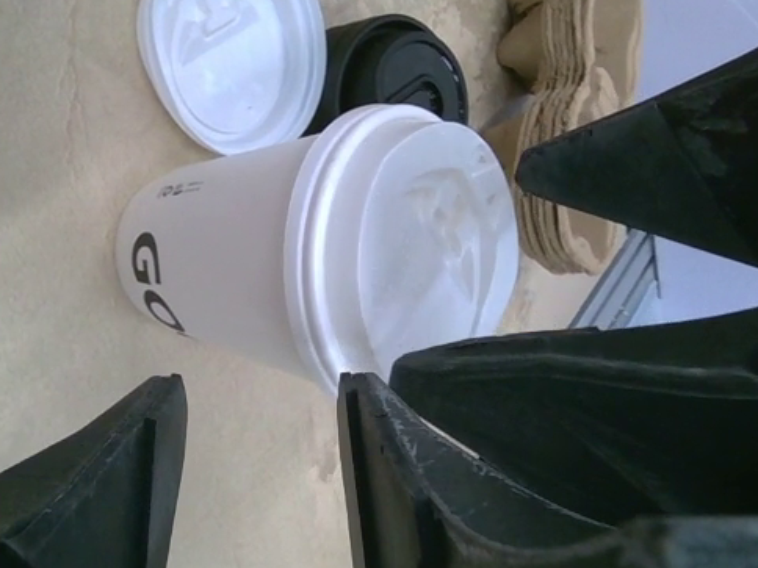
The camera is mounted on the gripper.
Held up as a printed transparency and seen from its printed side, which side of the white lid seen at (232, 33) would the black lid seen at (393, 64) be on, left or right?
right
Would the white lid seen at (232, 33) be in the half of this photo touching the neighbouring image if the neighbour went on the right?
no
If you scatter-plot the objects' pixel coordinates on matplotlib's default y-up axes without inverting them, which of the white-lidded paper cup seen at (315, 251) or the black lid seen at (393, 64) is plotted lower?
the black lid
If the camera moved only as far as the white lid seen at (232, 33) is away, would it still fall short of the white-lidded paper cup?
no
